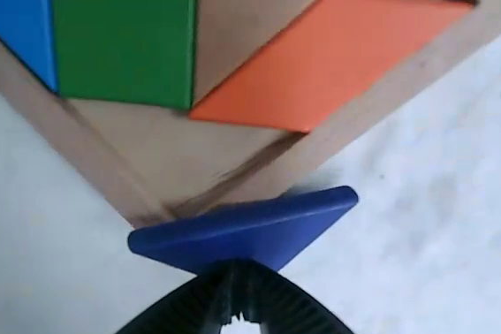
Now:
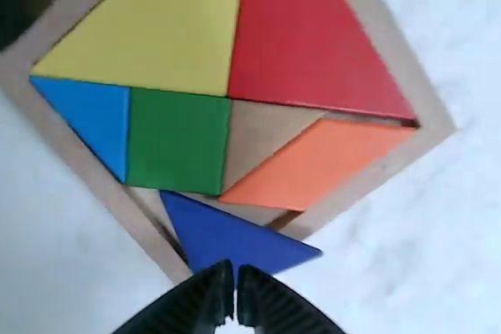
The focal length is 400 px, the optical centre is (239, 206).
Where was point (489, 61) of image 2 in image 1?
out of view
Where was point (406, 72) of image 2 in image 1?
out of view
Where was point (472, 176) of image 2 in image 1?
out of view
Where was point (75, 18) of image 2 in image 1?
out of view
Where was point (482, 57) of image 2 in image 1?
out of view
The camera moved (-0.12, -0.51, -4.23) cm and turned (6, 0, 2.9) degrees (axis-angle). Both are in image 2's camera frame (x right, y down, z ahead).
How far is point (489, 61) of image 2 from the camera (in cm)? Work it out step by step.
In image 1: out of view, so can't triangulate
Depth ~ 15.8 cm
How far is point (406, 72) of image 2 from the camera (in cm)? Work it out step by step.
In image 1: out of view, so can't triangulate
Depth ~ 15.7 cm
